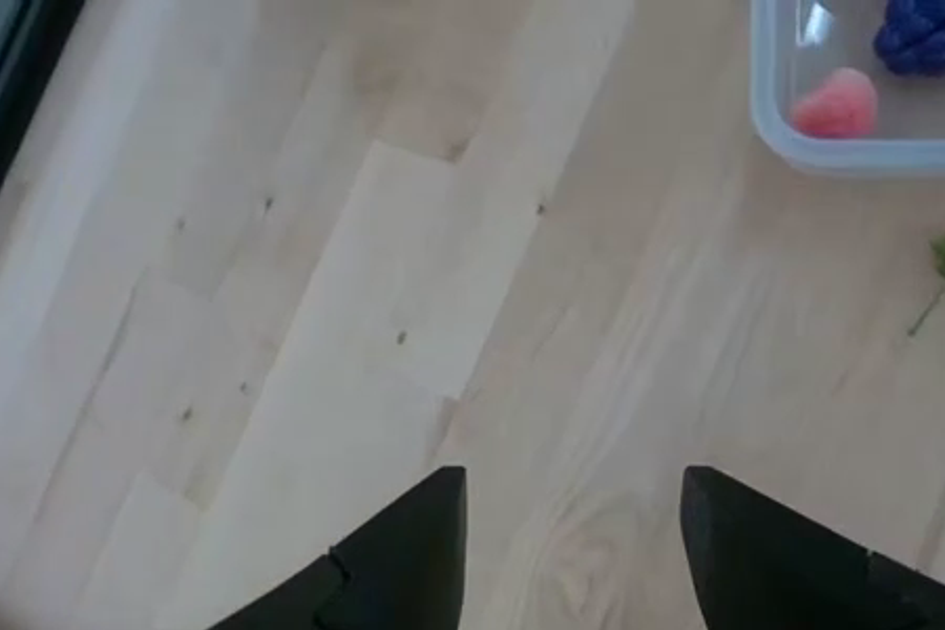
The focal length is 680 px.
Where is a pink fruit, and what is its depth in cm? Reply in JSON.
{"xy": [836, 112], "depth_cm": 24.7}
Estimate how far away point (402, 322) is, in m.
0.31
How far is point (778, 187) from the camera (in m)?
0.28
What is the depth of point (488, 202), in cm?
30.6
